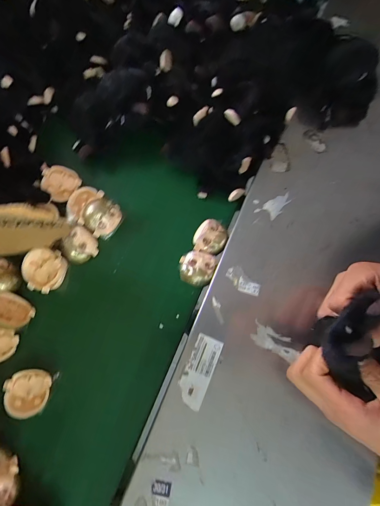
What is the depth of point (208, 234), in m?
0.38
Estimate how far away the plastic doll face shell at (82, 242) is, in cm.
38.4
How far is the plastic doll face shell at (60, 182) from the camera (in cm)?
40.1
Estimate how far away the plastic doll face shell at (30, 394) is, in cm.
32.4
